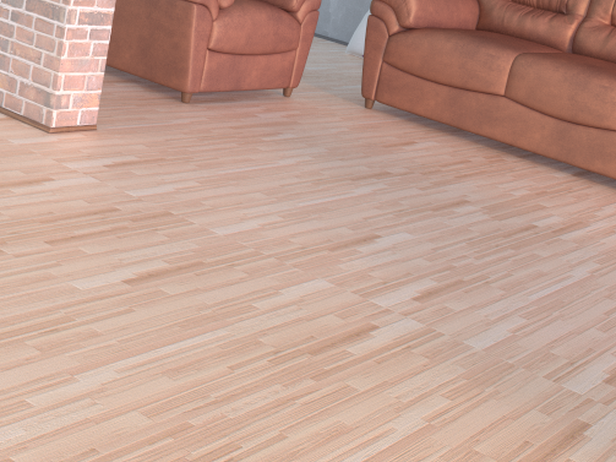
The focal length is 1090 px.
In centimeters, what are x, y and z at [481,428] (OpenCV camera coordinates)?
(34, 38, 214)

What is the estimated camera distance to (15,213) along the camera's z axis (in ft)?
9.09

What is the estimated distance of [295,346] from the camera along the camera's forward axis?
7.66 feet

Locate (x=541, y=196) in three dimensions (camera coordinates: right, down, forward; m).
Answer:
(0.89, -0.13, 4.10)

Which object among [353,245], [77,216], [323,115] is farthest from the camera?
[323,115]

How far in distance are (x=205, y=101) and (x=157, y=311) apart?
2.31 meters

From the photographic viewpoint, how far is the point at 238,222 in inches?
121

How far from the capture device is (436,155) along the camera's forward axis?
4.44 metres

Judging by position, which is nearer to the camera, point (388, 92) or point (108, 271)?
point (108, 271)

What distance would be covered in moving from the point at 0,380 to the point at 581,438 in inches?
43.9

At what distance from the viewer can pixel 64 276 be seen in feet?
8.03

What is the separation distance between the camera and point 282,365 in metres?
2.23

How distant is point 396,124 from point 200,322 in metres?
2.71

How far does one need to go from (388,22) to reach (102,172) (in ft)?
6.92

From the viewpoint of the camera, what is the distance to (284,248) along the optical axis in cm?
293

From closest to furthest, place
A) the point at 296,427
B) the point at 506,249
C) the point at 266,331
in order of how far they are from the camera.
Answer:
the point at 296,427, the point at 266,331, the point at 506,249

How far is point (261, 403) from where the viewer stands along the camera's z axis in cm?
205

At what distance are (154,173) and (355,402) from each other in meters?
1.45

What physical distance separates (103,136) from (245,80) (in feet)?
3.68

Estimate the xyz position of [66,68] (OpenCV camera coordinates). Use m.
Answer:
(-0.79, -0.53, 3.53)

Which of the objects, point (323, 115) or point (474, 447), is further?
point (323, 115)

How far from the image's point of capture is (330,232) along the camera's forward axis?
3145 mm
